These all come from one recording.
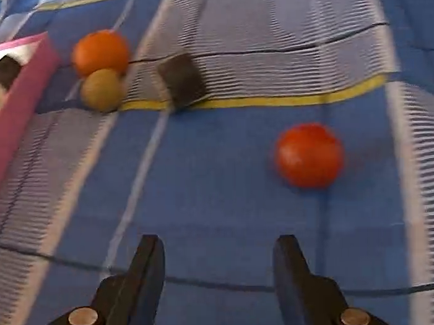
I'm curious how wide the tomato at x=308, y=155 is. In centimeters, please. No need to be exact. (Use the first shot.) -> 3
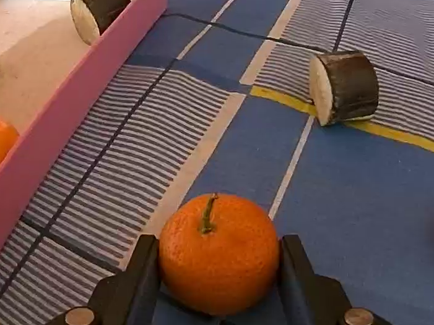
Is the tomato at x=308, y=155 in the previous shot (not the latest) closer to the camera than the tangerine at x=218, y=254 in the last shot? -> Nope
